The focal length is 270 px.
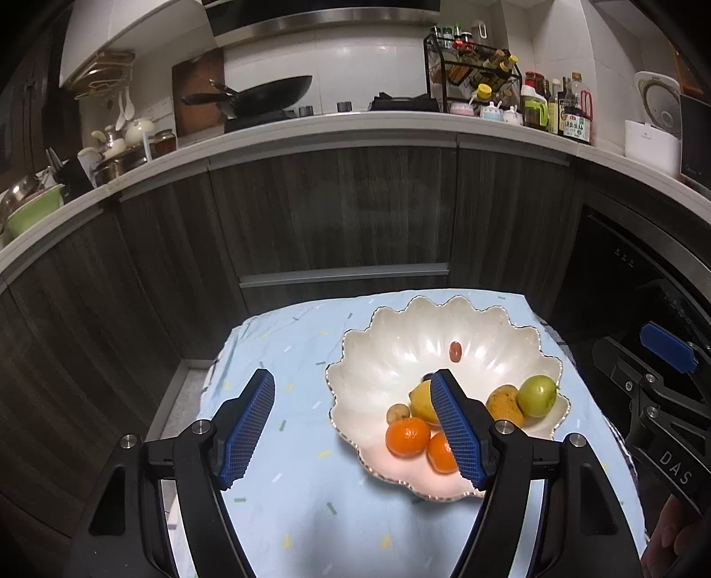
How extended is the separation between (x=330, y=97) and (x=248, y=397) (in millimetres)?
1146

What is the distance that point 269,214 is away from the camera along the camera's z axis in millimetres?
609

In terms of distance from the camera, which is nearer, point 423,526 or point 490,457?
point 490,457

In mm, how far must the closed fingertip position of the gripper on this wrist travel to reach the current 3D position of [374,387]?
217

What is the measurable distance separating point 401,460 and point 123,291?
2.836ft

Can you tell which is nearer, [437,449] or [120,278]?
[437,449]

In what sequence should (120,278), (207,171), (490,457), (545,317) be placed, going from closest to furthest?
(490,457) < (207,171) < (120,278) < (545,317)

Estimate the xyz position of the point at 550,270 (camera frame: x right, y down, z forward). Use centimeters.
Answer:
(62.2, -10.2, 69.1)

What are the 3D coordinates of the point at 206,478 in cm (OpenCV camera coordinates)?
(-3.8, 4.5, 5.2)

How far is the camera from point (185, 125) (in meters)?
0.839

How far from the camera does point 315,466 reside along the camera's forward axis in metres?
0.260

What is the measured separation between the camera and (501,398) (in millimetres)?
266

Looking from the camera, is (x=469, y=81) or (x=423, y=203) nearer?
(x=423, y=203)

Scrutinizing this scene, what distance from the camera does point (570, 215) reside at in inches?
22.53

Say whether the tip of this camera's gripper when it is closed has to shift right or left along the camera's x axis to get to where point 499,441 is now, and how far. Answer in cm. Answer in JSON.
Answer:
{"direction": "right", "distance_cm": 4.4}

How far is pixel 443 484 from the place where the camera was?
0.216 metres

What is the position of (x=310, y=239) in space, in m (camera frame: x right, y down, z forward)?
(-0.102, -0.153, 0.653)

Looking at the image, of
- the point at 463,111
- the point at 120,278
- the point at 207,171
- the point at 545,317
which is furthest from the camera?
the point at 545,317

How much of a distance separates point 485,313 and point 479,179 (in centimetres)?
38.0

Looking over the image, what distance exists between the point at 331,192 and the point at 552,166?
0.583m

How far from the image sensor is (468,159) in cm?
52.5

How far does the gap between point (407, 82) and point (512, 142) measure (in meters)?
0.618

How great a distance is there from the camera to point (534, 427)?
0.777 feet

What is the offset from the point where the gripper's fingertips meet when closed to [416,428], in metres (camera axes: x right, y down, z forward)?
(0.064, 0.091, 0.116)

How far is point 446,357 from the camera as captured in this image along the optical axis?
0.369m

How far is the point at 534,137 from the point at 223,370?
0.799 m

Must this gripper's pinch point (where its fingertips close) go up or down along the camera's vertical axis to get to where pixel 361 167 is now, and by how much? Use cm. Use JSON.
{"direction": "up", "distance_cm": 33.0}
